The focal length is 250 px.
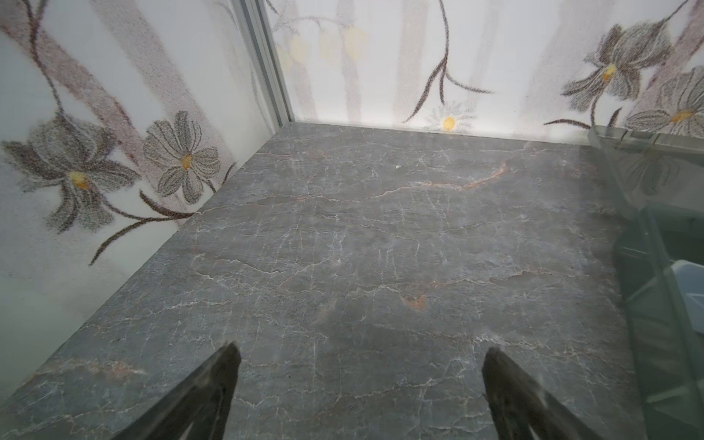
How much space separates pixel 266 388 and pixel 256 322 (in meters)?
0.049

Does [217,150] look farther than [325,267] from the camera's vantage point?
Yes

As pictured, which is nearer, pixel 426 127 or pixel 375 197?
pixel 375 197

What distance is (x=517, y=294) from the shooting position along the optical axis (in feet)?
0.672

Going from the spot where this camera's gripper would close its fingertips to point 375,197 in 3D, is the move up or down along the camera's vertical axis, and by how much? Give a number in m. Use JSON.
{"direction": "up", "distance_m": 0.073}

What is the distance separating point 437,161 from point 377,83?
0.175m

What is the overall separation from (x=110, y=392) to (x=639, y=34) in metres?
0.616

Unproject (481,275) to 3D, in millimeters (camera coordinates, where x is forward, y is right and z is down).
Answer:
(219, 108, 48)

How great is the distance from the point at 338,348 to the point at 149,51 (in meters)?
0.360

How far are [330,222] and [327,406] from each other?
16.1cm

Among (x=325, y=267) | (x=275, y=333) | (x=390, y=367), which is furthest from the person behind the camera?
(x=325, y=267)

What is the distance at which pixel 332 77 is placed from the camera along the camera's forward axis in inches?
16.74

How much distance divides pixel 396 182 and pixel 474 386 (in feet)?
0.693

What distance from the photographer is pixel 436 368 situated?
0.571 feet

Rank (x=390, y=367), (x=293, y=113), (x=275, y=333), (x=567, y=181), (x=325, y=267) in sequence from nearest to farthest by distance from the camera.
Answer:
(x=390, y=367) < (x=275, y=333) < (x=325, y=267) < (x=567, y=181) < (x=293, y=113)

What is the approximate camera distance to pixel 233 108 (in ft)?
1.289

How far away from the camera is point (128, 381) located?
0.186 m

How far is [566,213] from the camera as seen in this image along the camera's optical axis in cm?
25.7

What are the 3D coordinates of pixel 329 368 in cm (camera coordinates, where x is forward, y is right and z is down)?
(18.0, -2.2, 10.3)

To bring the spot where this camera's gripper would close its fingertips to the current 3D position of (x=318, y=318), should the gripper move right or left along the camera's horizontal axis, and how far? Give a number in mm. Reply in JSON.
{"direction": "left", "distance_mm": 34}

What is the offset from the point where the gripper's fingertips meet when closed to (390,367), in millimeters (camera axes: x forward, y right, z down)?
(83, 23, 50)

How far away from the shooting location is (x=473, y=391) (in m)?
0.164

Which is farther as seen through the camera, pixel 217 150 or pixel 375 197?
pixel 217 150

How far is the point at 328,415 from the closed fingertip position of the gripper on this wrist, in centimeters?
10.0

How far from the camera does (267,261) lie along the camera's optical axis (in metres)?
0.248

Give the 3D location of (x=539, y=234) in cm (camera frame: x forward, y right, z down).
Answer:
(24.2, 17.6, 1.6)

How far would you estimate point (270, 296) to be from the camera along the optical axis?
223 mm
